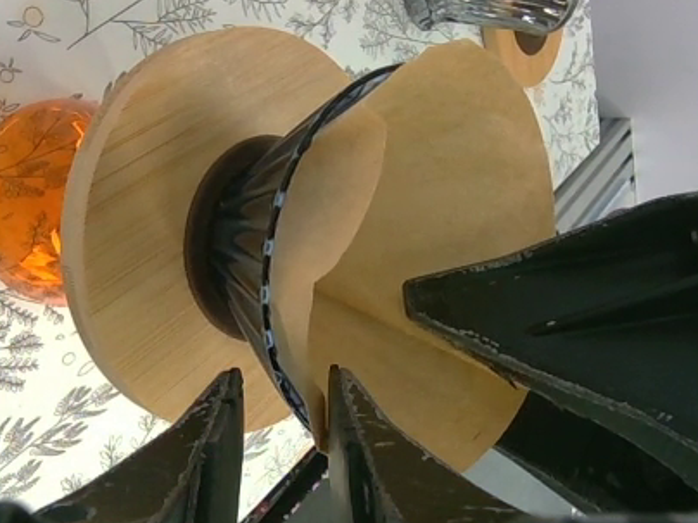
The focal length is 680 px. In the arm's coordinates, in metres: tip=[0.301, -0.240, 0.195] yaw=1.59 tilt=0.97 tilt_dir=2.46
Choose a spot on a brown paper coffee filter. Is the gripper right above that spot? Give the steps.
Brown paper coffee filter: pixel (463, 197)
Going straight down, the gripper lands at: (282, 384)
Error right in the picture ≈ 0.071 m
Error up in the picture ≈ 0.039 m
Picture right, in the arm's axes = (cos(yaw), sin(yaw)) = (cos(1.59), sin(1.59)) = (-0.019, 1.000)
Picture up, in the arm's axes = (-sin(yaw), cos(yaw)) = (-1.000, -0.019)
Move = error right · picture right + error up · picture up = 0.071 · (-0.019, 1.000) + 0.039 · (-1.000, -0.019) = (-0.040, 0.070) m
New position = tip + move = (0.301, -0.240) + (-0.040, 0.070) = (0.261, -0.170) m
Length of the move = √((-0.040)² + 0.070²) = 0.081 m
Lined up (within 0.02 m)? 0.081 ≥ 0.02, so no
